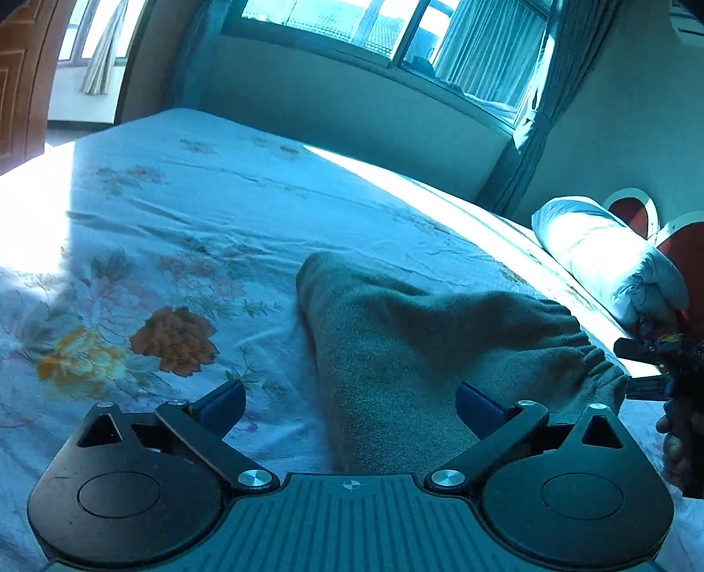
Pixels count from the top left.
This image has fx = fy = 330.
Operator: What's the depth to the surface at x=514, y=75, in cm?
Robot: About 144.5 centimeters.
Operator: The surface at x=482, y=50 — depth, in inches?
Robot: It's about 55.8 inches away.
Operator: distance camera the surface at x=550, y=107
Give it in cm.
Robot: 126.6 centimeters, roughly.
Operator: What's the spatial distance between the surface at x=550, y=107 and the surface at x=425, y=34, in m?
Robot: About 0.803 meters.
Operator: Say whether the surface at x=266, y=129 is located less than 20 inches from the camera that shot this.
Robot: No.
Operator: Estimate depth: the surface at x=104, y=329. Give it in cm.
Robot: Around 17.4 centimeters.
